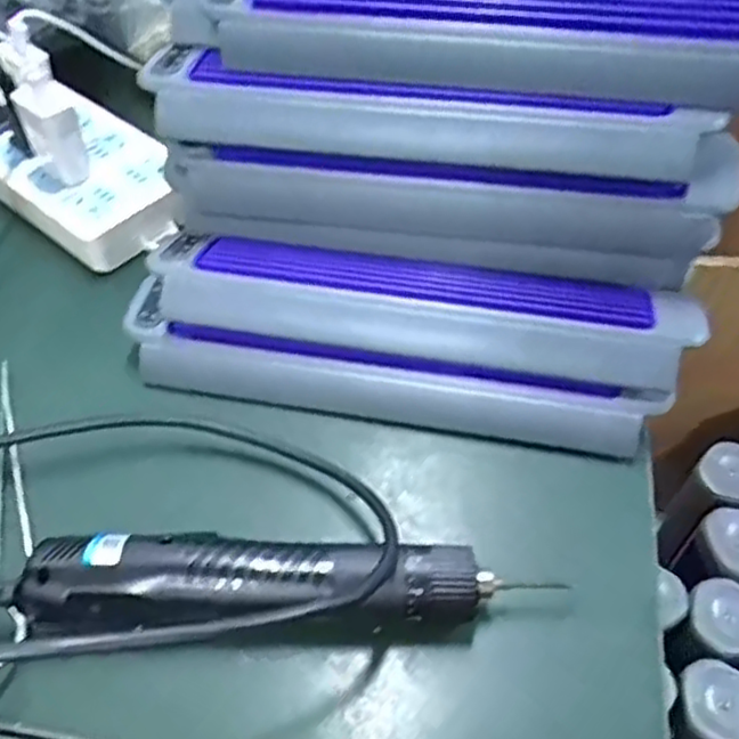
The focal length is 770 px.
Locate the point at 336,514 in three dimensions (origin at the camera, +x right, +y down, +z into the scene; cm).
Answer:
(-1.7, 7.4, 39.4)

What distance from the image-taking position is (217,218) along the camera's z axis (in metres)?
0.445

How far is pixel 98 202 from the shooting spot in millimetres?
496

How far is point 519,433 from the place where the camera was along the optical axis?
1.348ft

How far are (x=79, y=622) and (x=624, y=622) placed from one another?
0.241 metres

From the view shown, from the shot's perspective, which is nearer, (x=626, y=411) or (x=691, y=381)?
(x=626, y=411)

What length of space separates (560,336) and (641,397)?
5.1 centimetres

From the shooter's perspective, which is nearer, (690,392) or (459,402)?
(459,402)

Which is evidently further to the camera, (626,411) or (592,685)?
(626,411)

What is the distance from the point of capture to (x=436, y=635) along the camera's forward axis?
34.4cm

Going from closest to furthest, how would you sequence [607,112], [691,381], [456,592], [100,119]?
[456,592] < [607,112] < [100,119] < [691,381]

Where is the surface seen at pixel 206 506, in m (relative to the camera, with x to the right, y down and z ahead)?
(-0.087, 0.073, 0.410)

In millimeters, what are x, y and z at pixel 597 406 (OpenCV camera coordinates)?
(118, 19, 399)

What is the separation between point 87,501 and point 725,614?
64.9 cm

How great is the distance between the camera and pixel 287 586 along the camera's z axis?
333mm

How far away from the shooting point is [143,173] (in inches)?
20.22

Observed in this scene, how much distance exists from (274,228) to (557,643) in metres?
0.268

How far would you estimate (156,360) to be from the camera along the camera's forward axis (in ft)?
1.425

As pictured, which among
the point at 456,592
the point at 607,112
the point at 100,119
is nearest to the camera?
the point at 456,592

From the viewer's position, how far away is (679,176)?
0.381 meters

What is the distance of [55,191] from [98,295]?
0.256ft

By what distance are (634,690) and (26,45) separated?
0.550 meters

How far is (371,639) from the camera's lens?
13.75 inches
